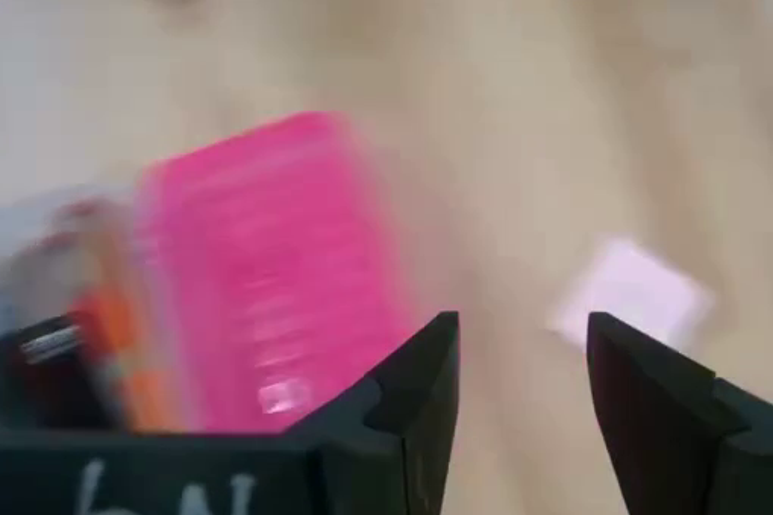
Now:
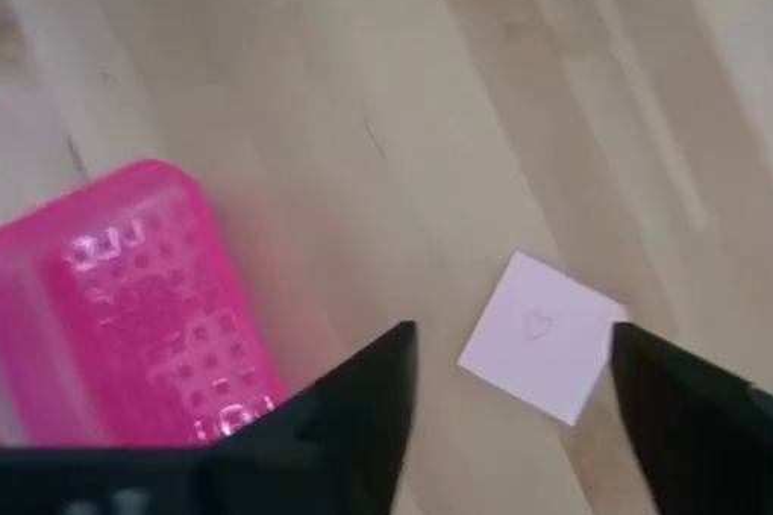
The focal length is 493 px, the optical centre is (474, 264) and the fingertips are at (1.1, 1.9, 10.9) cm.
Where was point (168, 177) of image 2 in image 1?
[327, 130]
